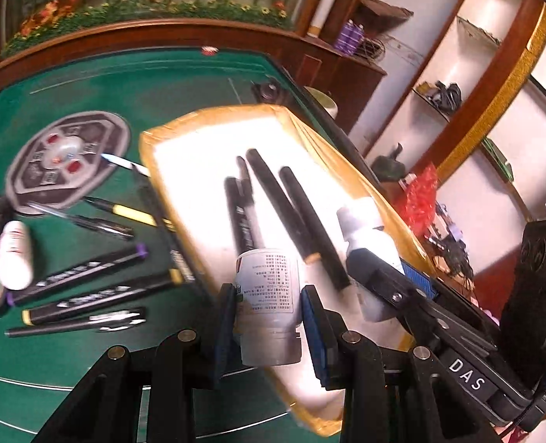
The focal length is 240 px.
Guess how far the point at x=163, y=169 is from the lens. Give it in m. 0.208 m
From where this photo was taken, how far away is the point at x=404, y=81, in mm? 1113 mm
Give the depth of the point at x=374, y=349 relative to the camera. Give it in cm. 6.7 cm
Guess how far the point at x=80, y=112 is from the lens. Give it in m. 0.247 m
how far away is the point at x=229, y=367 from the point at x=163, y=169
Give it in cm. 18.2 cm
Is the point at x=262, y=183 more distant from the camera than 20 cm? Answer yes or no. yes
